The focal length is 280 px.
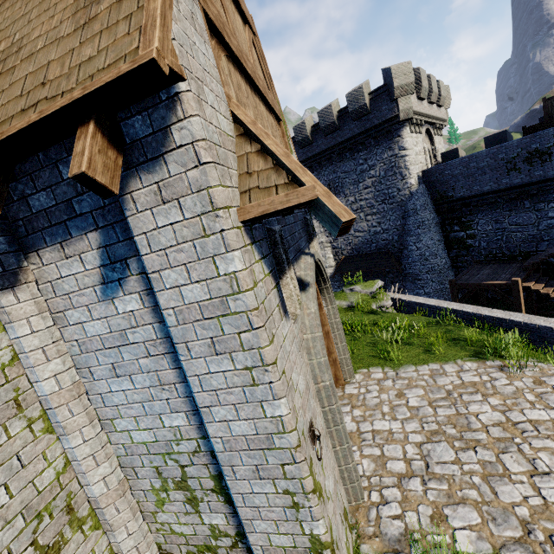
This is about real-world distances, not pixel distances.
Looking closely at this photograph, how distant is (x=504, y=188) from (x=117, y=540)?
22.6 metres

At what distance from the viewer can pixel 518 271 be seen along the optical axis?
15.5 metres

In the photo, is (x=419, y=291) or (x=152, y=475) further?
(x=419, y=291)

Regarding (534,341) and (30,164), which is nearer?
(30,164)

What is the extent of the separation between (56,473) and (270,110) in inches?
282

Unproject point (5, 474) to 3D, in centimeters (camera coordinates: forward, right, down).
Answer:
(294, -288, 210)

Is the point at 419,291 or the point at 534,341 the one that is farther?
the point at 419,291

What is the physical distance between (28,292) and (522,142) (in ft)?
73.2

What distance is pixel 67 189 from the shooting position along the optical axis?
9.42ft

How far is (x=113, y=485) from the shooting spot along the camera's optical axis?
11.9 feet

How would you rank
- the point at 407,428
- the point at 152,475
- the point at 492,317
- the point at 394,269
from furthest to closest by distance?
the point at 394,269, the point at 492,317, the point at 407,428, the point at 152,475

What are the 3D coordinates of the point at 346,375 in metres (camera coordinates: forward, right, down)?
(7.65, 1.92, 2.71)

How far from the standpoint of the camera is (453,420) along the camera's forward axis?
5535mm

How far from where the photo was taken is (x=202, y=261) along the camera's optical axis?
250 centimetres

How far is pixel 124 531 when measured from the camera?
370 cm

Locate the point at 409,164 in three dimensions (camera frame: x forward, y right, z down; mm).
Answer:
(19344, 9219, -7889)

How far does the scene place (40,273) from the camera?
3229 millimetres

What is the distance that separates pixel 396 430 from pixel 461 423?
123 centimetres

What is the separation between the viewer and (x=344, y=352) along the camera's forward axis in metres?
7.54

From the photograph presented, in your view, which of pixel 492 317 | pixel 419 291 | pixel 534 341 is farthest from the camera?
pixel 419 291

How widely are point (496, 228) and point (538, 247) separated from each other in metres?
2.45

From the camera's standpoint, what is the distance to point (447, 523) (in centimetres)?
393

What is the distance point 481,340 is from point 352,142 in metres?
17.7
